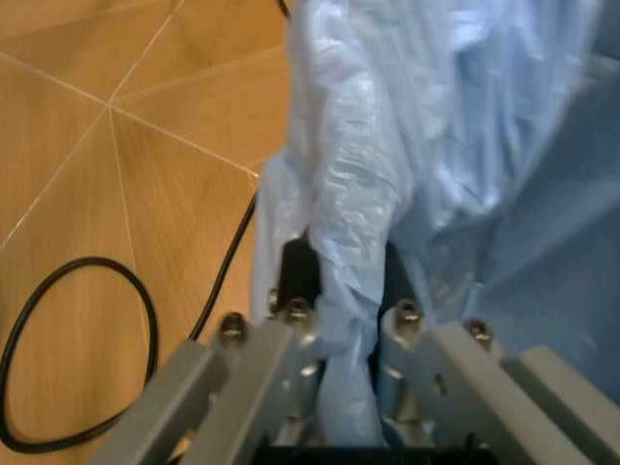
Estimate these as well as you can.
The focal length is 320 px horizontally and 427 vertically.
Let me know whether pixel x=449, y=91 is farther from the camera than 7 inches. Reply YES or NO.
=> NO
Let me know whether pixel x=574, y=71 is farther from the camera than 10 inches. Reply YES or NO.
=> NO
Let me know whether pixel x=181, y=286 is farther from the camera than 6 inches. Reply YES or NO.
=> YES
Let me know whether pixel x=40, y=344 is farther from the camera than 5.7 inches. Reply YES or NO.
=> YES
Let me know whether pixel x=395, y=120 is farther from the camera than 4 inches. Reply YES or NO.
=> YES
